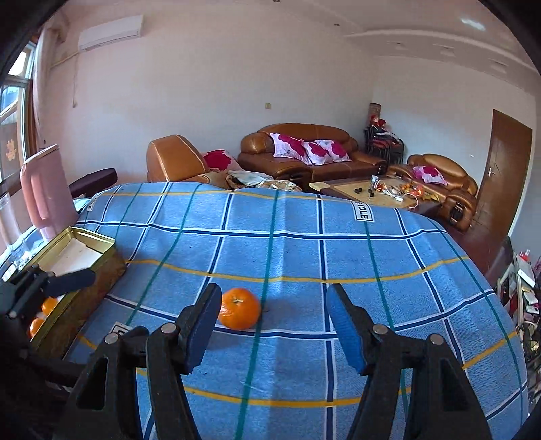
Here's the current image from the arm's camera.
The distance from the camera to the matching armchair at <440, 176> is 89 inches.
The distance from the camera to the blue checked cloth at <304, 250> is 12 inches.
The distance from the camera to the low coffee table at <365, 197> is 57 inches.
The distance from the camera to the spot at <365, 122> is 140 inches.
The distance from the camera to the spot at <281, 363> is 7 inches.
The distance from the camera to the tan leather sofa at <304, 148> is 94 inches.
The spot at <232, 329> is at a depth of 8 inches.
